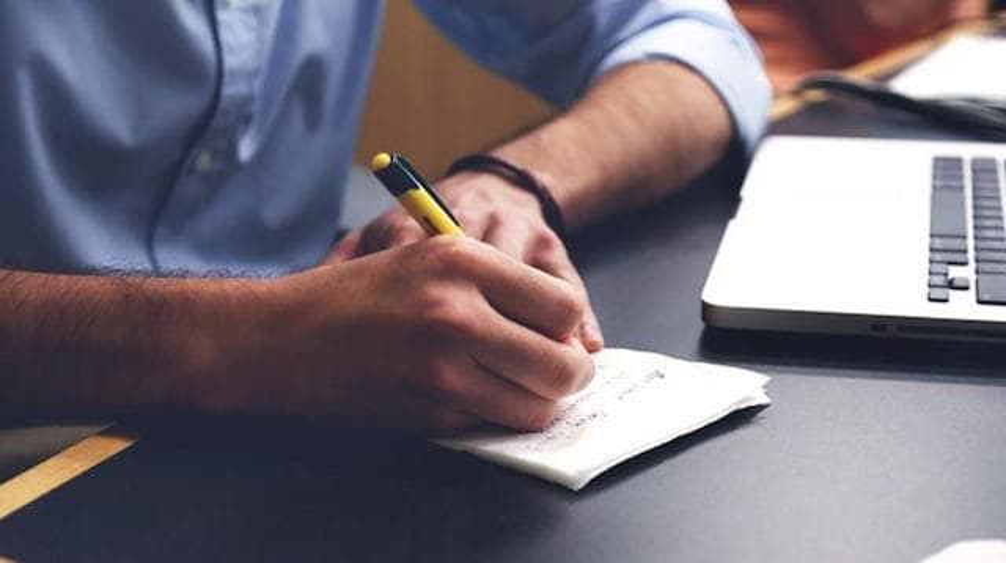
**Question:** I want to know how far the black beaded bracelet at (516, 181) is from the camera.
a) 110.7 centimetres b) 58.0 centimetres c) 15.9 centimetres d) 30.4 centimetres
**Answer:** a

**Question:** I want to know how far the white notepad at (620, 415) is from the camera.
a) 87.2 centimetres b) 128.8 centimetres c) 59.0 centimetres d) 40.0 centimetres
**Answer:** a

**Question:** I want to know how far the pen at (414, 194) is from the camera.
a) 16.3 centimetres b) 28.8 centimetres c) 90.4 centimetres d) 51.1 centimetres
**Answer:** c

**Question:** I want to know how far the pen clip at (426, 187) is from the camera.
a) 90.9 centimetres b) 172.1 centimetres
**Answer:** a

